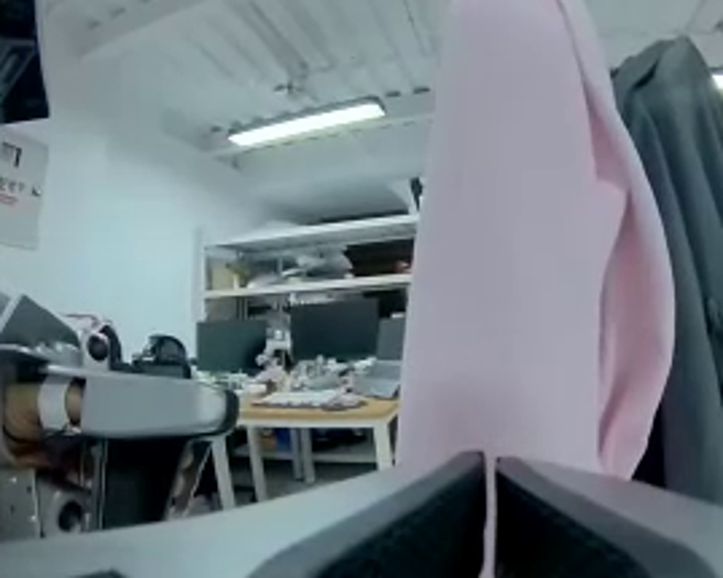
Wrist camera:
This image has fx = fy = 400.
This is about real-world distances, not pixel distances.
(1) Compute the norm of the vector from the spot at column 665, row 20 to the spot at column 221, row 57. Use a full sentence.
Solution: The estimated distance from the spot at column 221, row 57 to the spot at column 665, row 20 is 2.90 m.
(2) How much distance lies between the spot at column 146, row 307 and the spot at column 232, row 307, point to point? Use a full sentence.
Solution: Measured in 3D, the distance from the spot at column 146, row 307 to the spot at column 232, row 307 is 0.83 m.
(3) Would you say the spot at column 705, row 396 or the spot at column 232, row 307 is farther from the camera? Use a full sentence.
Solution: Ranking the spot at column 705, row 396 and the spot at column 232, row 307 by depth, the farther comes out as the spot at column 232, row 307.
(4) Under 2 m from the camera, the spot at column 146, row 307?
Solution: nope
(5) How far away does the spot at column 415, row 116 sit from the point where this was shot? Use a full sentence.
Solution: In camera coordinates, the spot at column 415, row 116 has a depth of 3.01 m.
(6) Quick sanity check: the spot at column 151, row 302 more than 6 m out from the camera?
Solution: nope
